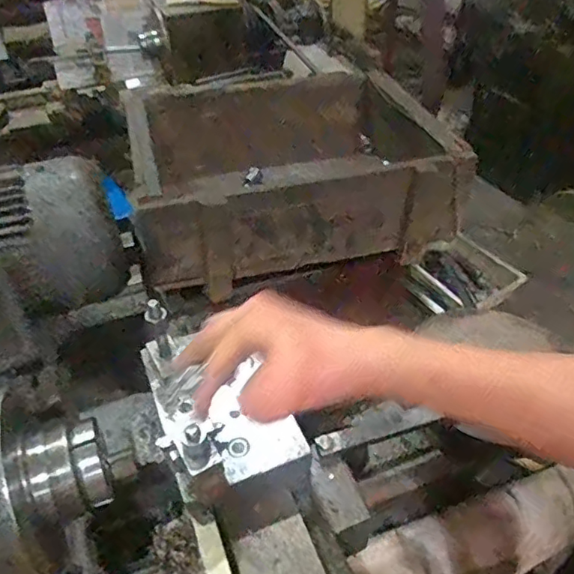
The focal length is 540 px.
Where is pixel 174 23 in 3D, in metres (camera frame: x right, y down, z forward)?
(-0.250, -0.583, 1.204)

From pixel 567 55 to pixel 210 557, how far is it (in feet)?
2.172

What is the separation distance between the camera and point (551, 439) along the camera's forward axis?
33.6cm

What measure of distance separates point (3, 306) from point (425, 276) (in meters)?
0.605

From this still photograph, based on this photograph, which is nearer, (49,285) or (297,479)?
(297,479)

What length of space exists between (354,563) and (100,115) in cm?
100.3

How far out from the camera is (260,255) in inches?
25.45

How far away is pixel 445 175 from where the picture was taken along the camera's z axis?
64.0 cm

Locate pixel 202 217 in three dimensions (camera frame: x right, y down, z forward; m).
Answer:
(-0.094, -0.077, 0.605)

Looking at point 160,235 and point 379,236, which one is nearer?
point 160,235

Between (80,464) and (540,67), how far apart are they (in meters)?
0.681

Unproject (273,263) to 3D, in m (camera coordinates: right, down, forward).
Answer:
(-0.016, -0.028, 0.656)

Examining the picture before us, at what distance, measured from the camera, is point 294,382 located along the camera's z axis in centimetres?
32.7

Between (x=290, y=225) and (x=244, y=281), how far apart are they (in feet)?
0.284

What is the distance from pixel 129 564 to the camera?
0.461m

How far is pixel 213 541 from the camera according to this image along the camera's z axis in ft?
1.431

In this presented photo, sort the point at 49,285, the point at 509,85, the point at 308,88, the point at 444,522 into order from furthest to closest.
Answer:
the point at 308,88 → the point at 509,85 → the point at 49,285 → the point at 444,522

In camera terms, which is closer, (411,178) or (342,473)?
(342,473)

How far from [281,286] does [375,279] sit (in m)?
0.126

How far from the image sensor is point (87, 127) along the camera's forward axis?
1173 mm

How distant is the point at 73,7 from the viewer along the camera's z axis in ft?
8.010

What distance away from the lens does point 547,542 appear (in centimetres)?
58.8

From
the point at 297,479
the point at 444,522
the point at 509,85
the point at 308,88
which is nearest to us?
the point at 297,479
